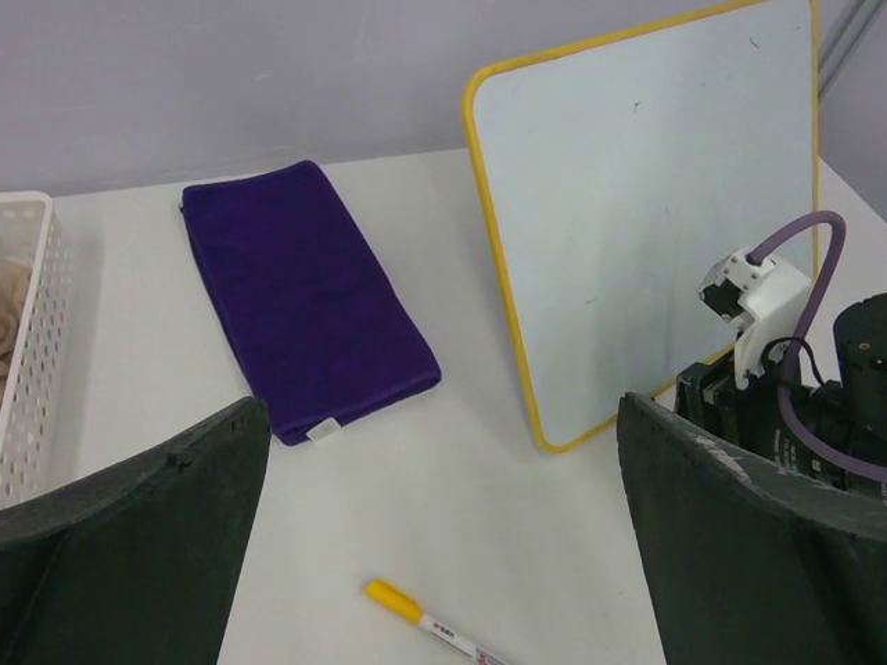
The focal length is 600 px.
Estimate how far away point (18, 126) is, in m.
0.547
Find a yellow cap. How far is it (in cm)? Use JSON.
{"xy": [384, 595], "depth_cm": 40.0}
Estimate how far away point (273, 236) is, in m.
0.575
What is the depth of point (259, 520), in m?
0.432
